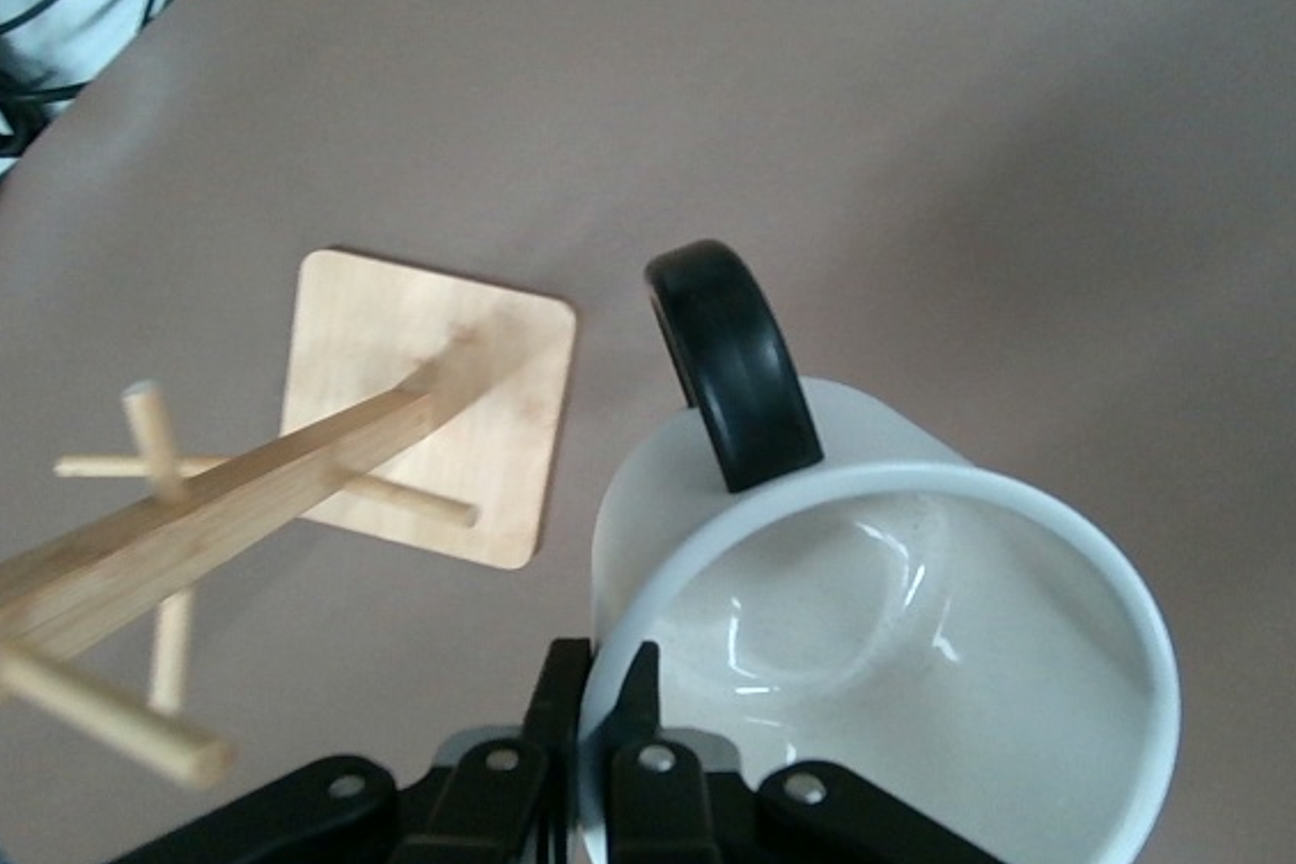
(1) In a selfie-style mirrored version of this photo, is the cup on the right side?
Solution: no
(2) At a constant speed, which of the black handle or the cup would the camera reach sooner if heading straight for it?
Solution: the black handle
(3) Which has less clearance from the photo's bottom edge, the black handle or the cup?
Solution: the cup
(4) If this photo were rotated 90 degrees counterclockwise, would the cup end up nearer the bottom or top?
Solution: top
